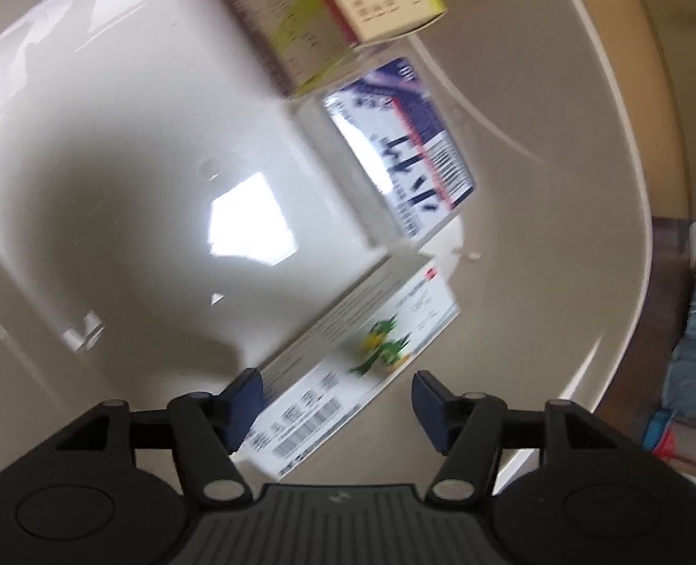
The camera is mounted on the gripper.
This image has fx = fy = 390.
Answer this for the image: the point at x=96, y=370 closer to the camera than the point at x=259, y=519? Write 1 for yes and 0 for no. 0
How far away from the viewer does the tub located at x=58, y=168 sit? 0.115 m
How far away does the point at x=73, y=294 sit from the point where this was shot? 0.127 m
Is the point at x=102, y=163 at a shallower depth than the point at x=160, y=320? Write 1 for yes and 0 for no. 1
